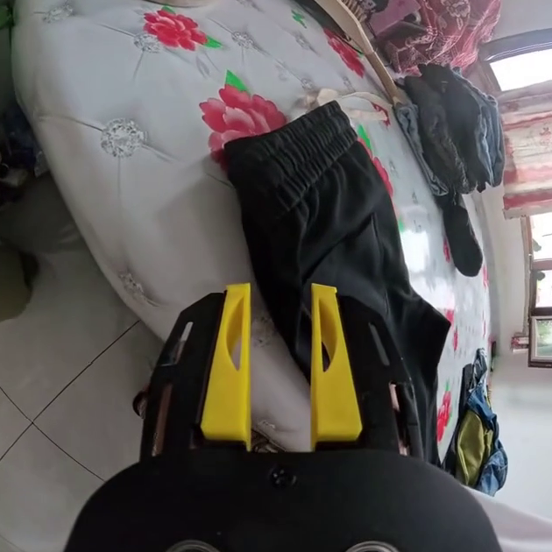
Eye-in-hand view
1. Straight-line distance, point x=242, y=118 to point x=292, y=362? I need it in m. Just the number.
0.312
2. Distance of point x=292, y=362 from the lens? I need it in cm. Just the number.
29.0
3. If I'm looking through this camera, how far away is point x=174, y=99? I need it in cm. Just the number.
21.9
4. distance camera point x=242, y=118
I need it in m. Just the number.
0.278
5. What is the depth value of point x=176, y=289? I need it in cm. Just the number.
22.7
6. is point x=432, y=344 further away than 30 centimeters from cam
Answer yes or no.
yes
